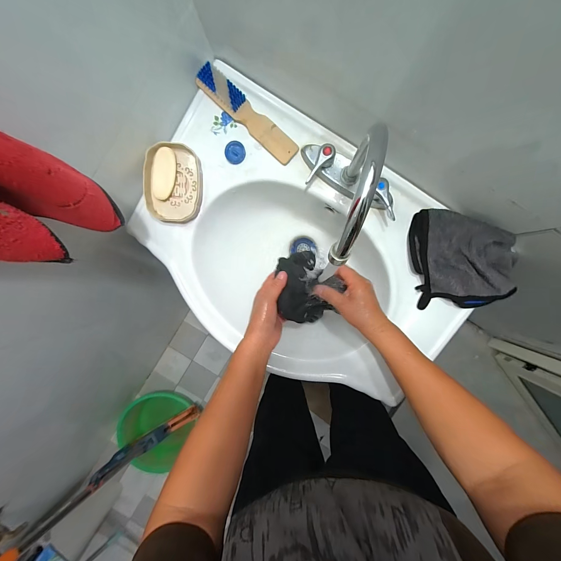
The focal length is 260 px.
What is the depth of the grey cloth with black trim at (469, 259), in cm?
44.5
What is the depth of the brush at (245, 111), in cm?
45.7
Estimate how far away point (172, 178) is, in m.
0.459
